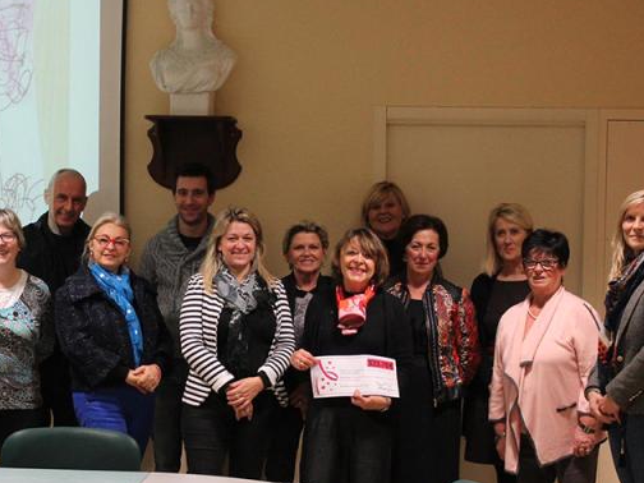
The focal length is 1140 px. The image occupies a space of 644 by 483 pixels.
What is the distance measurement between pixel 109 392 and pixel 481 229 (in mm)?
2030

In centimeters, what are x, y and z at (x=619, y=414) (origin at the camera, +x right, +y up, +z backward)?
(107, -62, -412)

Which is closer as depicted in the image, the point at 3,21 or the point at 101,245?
the point at 101,245

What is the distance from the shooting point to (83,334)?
454cm

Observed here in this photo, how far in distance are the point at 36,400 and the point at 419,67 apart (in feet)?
7.82

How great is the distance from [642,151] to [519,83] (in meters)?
0.68

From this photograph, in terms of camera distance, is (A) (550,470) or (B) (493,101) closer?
(A) (550,470)

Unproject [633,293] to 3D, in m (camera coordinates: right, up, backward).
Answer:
(1.12, -0.19, -4.12)

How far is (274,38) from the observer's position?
219 inches

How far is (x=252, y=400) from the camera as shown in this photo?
14.8ft

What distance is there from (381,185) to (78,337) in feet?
5.26

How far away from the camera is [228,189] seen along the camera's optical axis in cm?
559

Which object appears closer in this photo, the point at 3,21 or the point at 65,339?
the point at 65,339

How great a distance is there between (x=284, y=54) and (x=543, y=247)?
183 centimetres

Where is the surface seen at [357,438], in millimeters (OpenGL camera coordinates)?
(137, -773, -4468)

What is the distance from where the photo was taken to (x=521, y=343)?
441 centimetres

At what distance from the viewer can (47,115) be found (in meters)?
5.57

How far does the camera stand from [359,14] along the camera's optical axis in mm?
5527

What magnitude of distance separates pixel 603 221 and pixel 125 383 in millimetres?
2436

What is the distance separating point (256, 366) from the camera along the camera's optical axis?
4501mm

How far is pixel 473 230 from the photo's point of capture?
18.3ft
